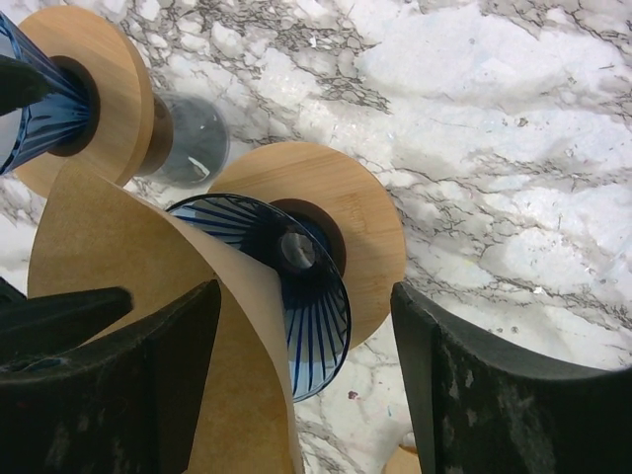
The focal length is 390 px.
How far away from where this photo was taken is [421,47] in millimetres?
312

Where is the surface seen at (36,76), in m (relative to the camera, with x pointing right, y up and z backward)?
(-0.100, 0.058, -0.135)

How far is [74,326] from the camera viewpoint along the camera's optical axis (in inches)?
3.93

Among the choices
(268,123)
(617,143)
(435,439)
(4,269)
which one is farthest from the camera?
(4,269)

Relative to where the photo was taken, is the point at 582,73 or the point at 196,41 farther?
the point at 196,41

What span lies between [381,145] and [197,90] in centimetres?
18.5

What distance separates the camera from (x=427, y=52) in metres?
0.311

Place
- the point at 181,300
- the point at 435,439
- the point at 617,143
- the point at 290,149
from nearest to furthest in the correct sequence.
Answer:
the point at 435,439 → the point at 181,300 → the point at 290,149 → the point at 617,143

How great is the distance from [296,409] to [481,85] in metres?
0.336

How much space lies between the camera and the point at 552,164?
29.7 centimetres

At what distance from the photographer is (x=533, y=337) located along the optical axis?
0.315m

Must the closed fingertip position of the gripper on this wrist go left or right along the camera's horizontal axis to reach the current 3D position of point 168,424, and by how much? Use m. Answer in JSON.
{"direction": "left", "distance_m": 0.033}

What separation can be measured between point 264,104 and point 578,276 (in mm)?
301

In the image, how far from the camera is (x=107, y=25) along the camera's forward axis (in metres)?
0.224

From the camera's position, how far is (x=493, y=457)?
67 millimetres

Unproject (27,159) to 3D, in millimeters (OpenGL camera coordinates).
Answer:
(-152, 42, -199)

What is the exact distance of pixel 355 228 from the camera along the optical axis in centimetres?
19.9

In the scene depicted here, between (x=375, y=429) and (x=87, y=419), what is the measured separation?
343 mm

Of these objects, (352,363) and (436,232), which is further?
(352,363)

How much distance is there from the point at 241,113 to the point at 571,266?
0.310 metres

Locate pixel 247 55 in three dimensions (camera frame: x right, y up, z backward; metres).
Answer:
(-0.066, 0.168, -0.352)

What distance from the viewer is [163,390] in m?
0.097

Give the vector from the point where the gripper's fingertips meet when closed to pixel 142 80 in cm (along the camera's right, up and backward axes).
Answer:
(-9.8, 11.3, -7.7)

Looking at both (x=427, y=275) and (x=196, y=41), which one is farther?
(x=196, y=41)

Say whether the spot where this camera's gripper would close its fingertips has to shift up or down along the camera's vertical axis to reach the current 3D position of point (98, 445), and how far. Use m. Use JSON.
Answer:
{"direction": "down", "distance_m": 0.018}

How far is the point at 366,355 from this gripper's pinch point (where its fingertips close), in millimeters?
230

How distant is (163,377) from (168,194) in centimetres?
32.7
